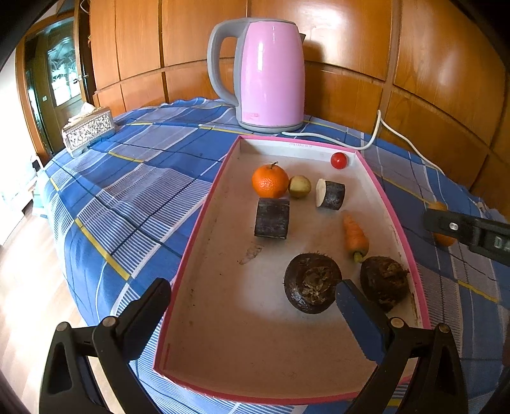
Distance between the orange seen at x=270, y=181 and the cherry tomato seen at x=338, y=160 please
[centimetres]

13.5 cm

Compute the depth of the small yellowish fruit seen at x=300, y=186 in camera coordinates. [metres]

0.204 m

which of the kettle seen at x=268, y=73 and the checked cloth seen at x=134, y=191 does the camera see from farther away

the kettle

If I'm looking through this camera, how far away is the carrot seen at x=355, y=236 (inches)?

6.2 in

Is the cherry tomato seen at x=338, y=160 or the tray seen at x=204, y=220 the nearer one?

the tray

